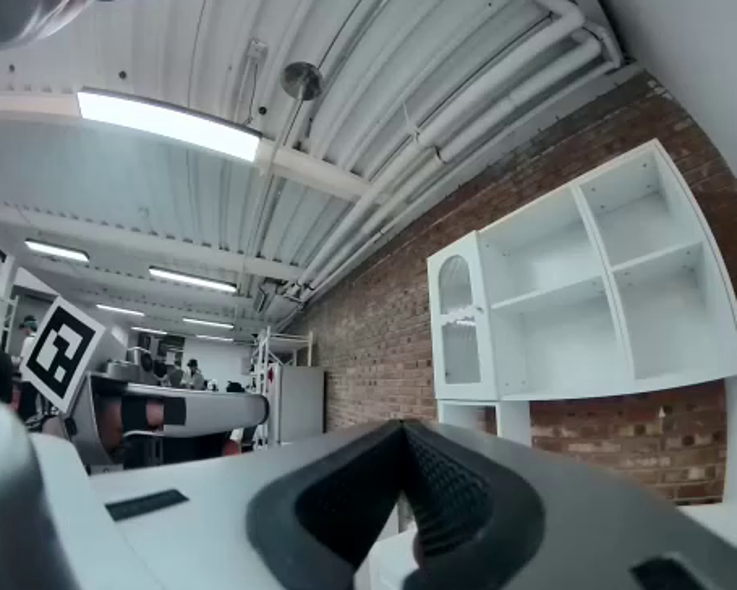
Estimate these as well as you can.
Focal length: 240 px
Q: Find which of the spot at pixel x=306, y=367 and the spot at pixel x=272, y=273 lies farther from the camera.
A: the spot at pixel x=272, y=273
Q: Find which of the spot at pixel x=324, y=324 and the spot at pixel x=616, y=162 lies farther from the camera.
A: the spot at pixel x=324, y=324
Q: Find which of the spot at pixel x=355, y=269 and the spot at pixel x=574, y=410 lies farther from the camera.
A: the spot at pixel x=355, y=269
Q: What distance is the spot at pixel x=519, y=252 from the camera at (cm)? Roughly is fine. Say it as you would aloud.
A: ninety-four centimetres
